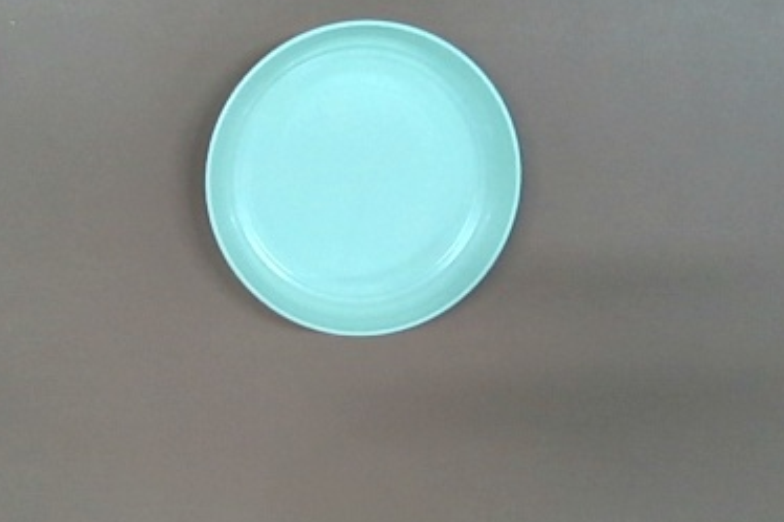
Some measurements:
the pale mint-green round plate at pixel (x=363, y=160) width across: 20 cm.
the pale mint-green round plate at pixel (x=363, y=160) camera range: 53 cm.
